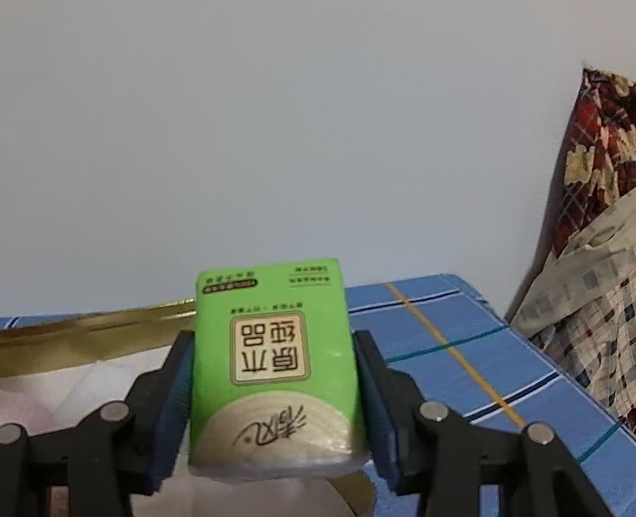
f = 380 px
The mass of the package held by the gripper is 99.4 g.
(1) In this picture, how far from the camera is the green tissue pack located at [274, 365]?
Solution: The picture puts the green tissue pack located at [274, 365] at a depth of 0.10 metres.
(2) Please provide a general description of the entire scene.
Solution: A black two-jawed gripper holds a green and cream package printed with dark characters. Behind it are a surface covered in blue striped fabric and an open container with a gold-coloured rim and pale contents. A plain, light-coloured wall fills the background, and patterned fabrics hang at the right.
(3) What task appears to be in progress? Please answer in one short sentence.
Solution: A gripper is holding a packaged item above or near an open container.
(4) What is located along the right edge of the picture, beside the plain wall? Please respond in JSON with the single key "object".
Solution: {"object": "hanging patterned fabric"}
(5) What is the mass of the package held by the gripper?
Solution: 99.4 g
